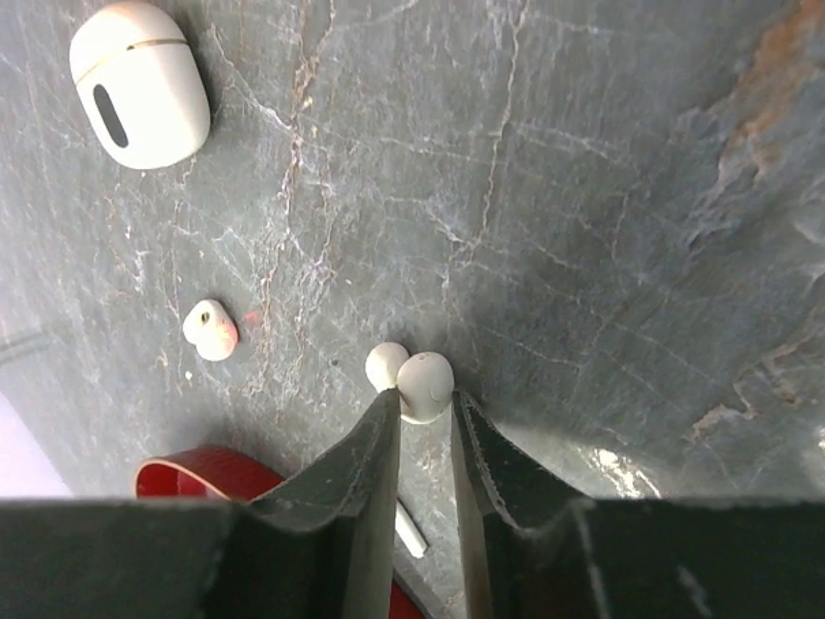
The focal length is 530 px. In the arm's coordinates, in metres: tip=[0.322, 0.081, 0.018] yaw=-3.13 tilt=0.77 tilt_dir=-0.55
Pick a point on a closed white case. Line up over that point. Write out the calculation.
Closed white case: at (141, 82)
Where the gripper would land: (427, 402)
Offset right in the image ≈ -0.090 m
Offset up in the image ≈ 0.080 m
Image right, in the arm's axes = (cos(yaw), sin(yaw)) = (cos(-3.13), sin(-3.13)) = (-1.000, -0.012)
Image up, in the arm's axes = (-sin(yaw), cos(yaw)) = (0.012, -1.000)
Move = offset right × image right + offset up × image up = -0.090 × (-1.000, -0.012) + 0.080 × (0.012, -1.000) = (0.091, -0.079) m
Target = tip + move = (0.322, 0.081) + (0.091, -0.079) = (0.413, 0.002) m
Distance to move = √(0.091² + (-0.079)²) = 0.121 m
Lined up before moving (within 0.02 m)? 0.121 ≥ 0.02, so no
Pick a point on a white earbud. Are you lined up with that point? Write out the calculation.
White earbud: at (428, 382)
Where the gripper would land: (427, 402)
Offset right in the image ≈ 0.000 m
Offset up in the image ≈ 0.005 m
Image right, in the arm's axes = (cos(yaw), sin(yaw)) = (cos(-3.13), sin(-3.13)) = (-1.000, -0.012)
Image up, in the arm's axes = (-sin(yaw), cos(yaw)) = (0.012, -1.000)
Move = offset right × image right + offset up × image up = 0.000 × (-1.000, -0.012) + 0.005 × (0.012, -1.000) = (0.000, -0.005) m
Target = tip + move = (0.322, 0.081) + (0.000, -0.005) = (0.322, 0.076) m
Distance to move = √(0.000² + (-0.005)²) = 0.005 m
Lined up (within 0.02 m)? 0.005 < 0.02, so yes
